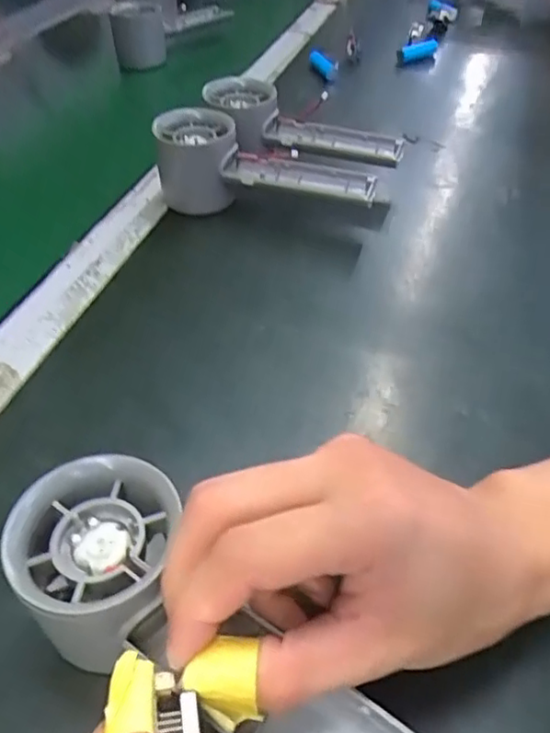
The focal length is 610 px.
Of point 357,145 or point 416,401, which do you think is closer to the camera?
point 416,401

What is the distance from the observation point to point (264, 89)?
1.530ft

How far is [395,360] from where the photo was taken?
0.33 metres

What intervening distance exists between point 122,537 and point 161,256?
0.769ft

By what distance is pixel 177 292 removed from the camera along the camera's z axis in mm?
373

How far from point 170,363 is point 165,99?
511 millimetres

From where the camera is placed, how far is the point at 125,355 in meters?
0.34

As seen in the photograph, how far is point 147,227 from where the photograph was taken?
42.9 centimetres

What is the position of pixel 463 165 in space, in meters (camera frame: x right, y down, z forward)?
(0.147, -0.158, 0.467)

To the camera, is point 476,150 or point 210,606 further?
point 476,150

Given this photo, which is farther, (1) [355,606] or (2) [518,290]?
(2) [518,290]

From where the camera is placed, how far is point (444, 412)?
0.31 metres

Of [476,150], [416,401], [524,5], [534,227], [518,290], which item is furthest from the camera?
[524,5]

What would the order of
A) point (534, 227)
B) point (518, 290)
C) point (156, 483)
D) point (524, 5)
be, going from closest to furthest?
point (156, 483) → point (518, 290) → point (534, 227) → point (524, 5)

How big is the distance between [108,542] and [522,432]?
0.20 m

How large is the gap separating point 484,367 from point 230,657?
21.7 cm

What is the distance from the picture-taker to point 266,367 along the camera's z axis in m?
0.33

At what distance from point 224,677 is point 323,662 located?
0.03 metres

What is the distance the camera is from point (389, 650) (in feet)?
0.60

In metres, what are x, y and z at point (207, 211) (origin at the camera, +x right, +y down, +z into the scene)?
(-0.049, -0.112, 0.437)

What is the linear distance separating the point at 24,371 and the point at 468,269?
281mm

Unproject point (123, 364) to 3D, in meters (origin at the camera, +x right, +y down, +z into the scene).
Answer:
(-0.084, -0.001, 0.339)

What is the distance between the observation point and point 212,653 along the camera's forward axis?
17.6 cm
